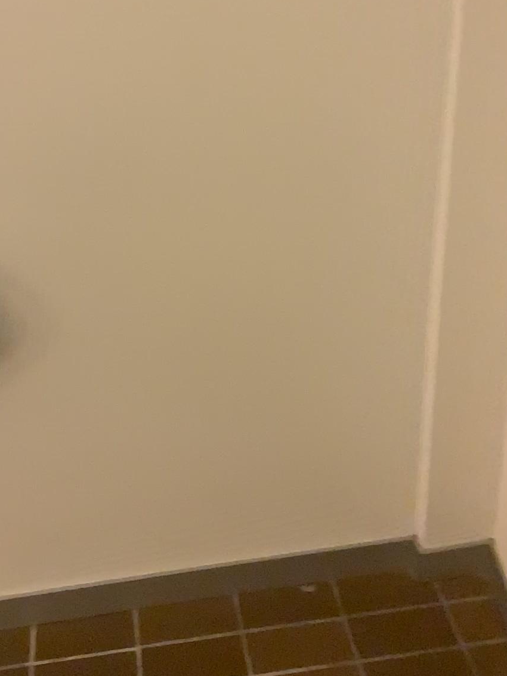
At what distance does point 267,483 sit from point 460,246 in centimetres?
60

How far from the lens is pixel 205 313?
1.67 m

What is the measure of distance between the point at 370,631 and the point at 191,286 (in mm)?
791

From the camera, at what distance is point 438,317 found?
5.70ft

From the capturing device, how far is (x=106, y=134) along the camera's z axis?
1465 millimetres

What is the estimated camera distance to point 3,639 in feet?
6.37

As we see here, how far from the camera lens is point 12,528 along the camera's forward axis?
1865mm

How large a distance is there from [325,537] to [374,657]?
245 mm

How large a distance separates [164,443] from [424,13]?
897 millimetres

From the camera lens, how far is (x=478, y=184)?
1597 mm

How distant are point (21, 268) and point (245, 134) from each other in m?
0.43

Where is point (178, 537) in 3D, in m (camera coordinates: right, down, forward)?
(-0.15, 0.39, 1.95)

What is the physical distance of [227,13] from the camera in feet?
4.57

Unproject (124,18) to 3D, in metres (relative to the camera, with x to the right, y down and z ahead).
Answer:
(-0.19, -0.47, 1.37)

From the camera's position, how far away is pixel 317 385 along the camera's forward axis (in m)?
1.80

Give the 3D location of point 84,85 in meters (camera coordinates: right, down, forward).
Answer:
(-0.26, -0.38, 1.42)

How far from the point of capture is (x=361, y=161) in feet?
5.13
